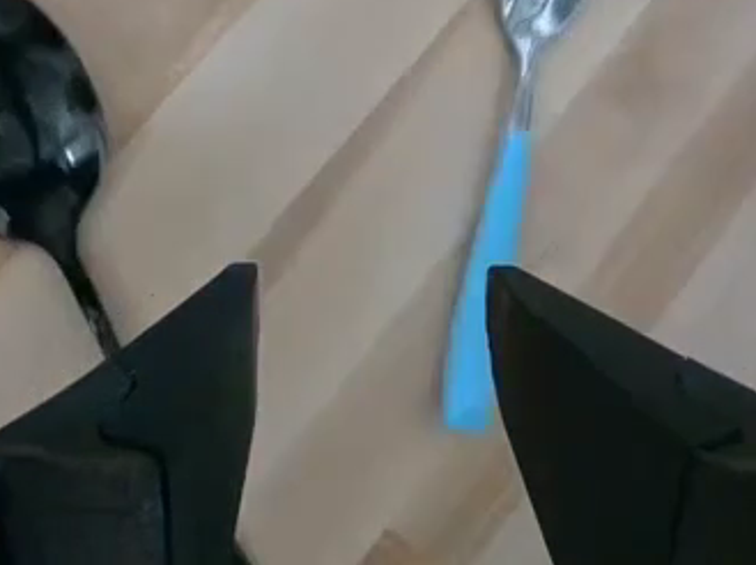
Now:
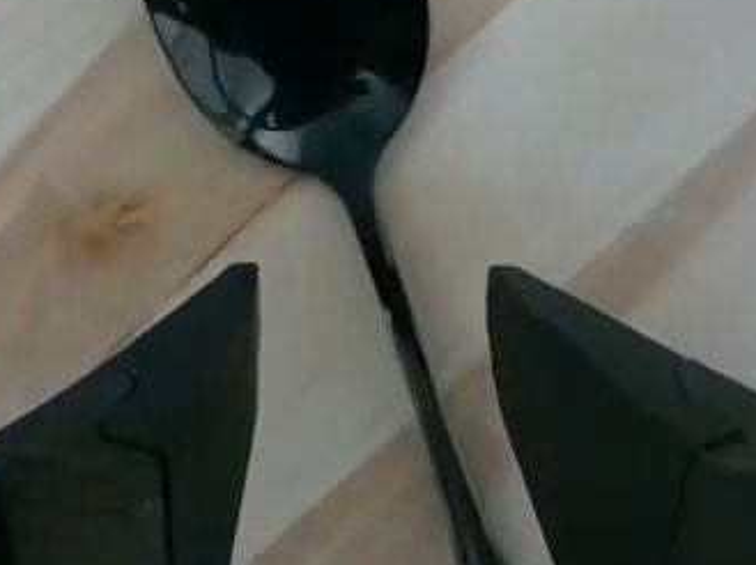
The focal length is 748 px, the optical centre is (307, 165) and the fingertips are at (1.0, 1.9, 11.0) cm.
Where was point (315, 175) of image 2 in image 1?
[30, 242]
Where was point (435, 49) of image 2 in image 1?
[110, 144]
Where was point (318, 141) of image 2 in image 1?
[29, 215]
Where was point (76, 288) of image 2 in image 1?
out of view
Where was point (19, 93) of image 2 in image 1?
out of view
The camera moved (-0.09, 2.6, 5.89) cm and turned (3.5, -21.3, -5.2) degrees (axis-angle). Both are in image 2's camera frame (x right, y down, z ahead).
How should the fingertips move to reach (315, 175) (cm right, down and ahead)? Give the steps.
In image 1: (30, 242)
Lens distortion: small
Corrected for the turn = (30, 242) rotated by (-3.5, 21.3, 5.2) degrees = (311, 271)
Shift in y = 271 - 175 = 96 px
Pixels from centre = 271 - 165 = 106 px
Depth = (focal length × move down - pixels from centre × move ahead) / shift = (748 × 2.6 - 106 × 5.89) / 96 = (1944.8 - 624.34) / 96 = 1320.46 / 96 = 13.8 cm
Right of the camera = (x - centre x) × depth / focal length = (315 - 307) × 13.8 / 748 = 0.1 cm
Down from the camera = (y - centre y) × depth / focal length = (175 - 165) × 13.8 / 748 = 0.2 cm
Offset = (right, down, depth) - fingertips = (0.1, 0.2, 13.8) - (1.0, 1.9, 11.0) = (-0.9, -1.7, 2.8) cm
Between the fingers? no
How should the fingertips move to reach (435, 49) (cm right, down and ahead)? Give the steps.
In image 1: (110, 144)
Lens distortion: small
Corrected for the turn = (110, 144) rotated by (-3.5, 21.3, 5.2) degrees = (393, 185)
Shift in y = 185 - 49 = 136 px
Pixels from centre = 185 - 165 = 20 px
Depth = (focal length × move down - pixels from centre × move ahead) / shift = (748 × 2.6 - 20 × 5.89) / 136 = (1944.8 - 117.8) / 136 = 1827 / 136 = 13.4 cm
Right of the camera = (x - centre x) × depth / focal length = (435 - 307) × 13.4 / 748 = 2.3 cm
Down from the camera = (y - centre y) × depth / focal length = (49 - 165) × 13.4 / 748 = -2.1 cm
Offset = (right, down, depth) - fingertips = (2.3, -2.1, 13.4) - (1.0, 1.9, 11.0) = (1.3, -4.0, 2.4) cm
Between the fingers? no
